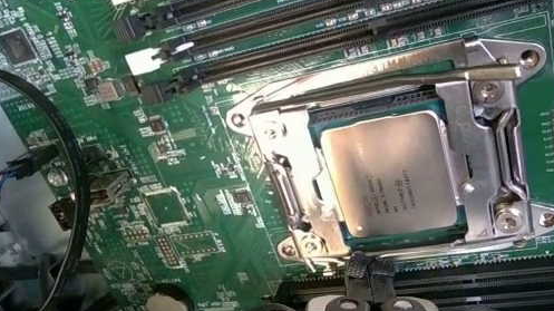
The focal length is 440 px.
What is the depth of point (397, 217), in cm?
14.7
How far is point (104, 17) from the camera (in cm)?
14.6
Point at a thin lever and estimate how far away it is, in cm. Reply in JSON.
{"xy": [420, 78], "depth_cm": 13.0}
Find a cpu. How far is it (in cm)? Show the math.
Location: (389, 171)
Endpoints: (326, 174), (450, 156)
Apparent size = sqrt((450 - 326)^2 + (174 - 156)^2) = 125 px
Actual size ≈ 4.0 cm
Depth = focal length * actual size / apparent size = 440 * 4.0 / 125 = 14.1 cm
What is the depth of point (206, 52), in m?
0.14
